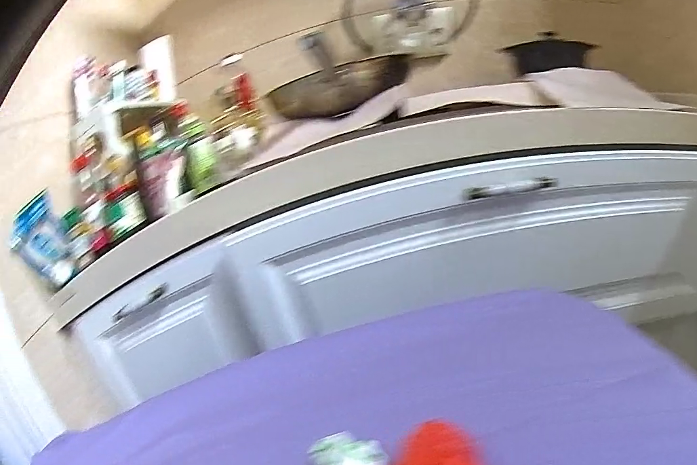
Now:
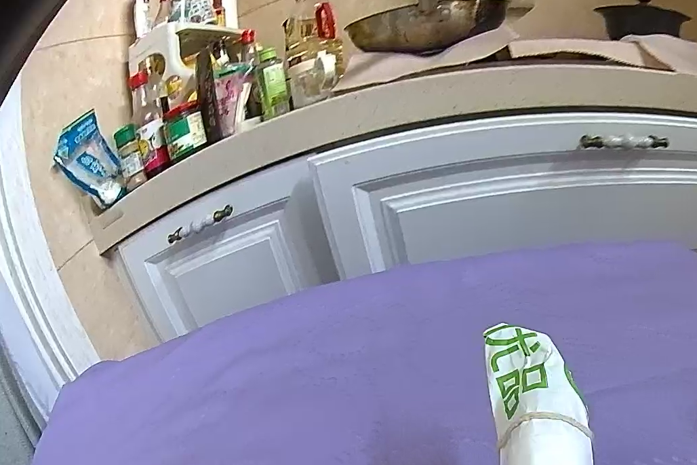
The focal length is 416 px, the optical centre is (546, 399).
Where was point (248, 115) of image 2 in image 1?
[183, 190]
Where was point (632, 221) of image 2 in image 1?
[533, 265]
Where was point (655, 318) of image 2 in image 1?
[498, 373]
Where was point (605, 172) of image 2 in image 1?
[498, 221]
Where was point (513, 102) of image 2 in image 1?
[404, 163]
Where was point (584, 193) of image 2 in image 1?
[479, 243]
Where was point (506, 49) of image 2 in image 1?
[401, 109]
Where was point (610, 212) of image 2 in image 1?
[509, 259]
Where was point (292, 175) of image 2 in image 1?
[215, 253]
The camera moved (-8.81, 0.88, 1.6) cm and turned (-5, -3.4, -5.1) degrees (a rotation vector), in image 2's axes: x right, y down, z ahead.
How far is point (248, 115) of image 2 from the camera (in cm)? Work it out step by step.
Same point in image 1: (183, 190)
Lens distortion: too large to triangulate
Estimated depth: about 47.0 cm
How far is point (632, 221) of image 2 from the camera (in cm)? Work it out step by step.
Same point in image 1: (533, 265)
Lens distortion: too large to triangulate
Estimated depth: about 54.4 cm
